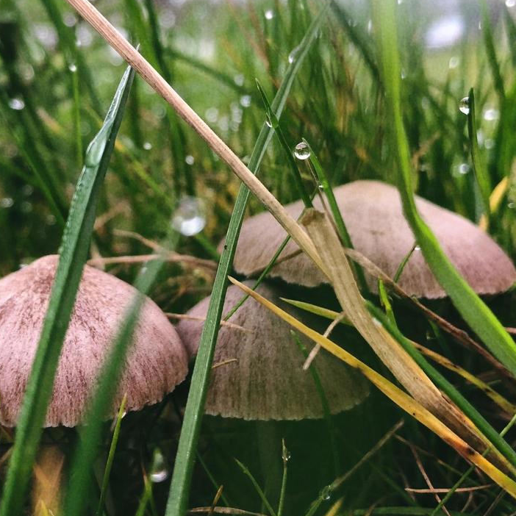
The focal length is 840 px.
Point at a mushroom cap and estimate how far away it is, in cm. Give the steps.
Pixel: (381, 242)
Opposite edges: (242, 233), (505, 252)
Size in pixels = sqrt((505 - 242)^2 + (252 - 233)^2) = 264 px
Physical size: about 3.3 cm
Distance = focal length * physical size / size in pixels = 840 * 3.3 / 264 = 10.5 cm
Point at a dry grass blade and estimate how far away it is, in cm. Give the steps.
Pixel: (373, 330)
Opposite edges: (300, 217), (475, 438)
Size in pixels = sqrt((475 - 300)^2 + (438 - 217)^2) = 282 px
Physical size: about 2.7 cm
Distance = focal length * physical size / size in pixels = 840 * 2.7 / 282 = 8.0 cm
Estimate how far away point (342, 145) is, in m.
0.126
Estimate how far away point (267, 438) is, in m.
0.102
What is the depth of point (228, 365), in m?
0.098
